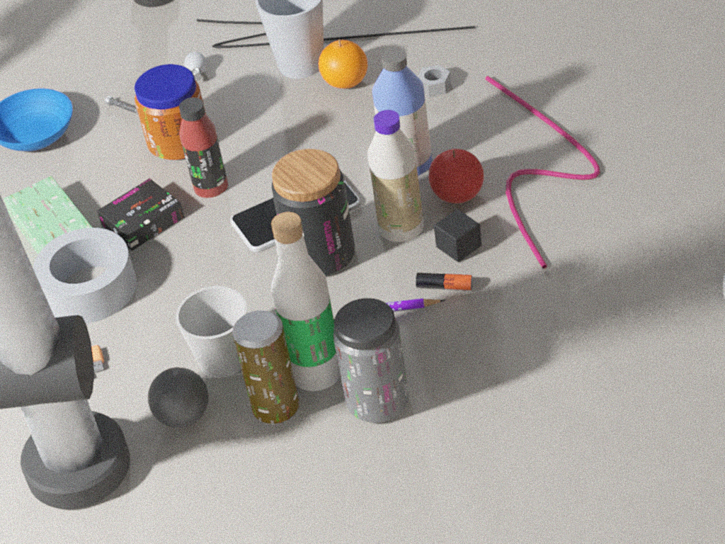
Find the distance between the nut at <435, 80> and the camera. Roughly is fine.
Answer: About 2.2 meters.
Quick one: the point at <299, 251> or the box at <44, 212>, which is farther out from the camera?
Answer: The box at <44, 212>.
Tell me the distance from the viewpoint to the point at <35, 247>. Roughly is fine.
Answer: About 2.0 meters.
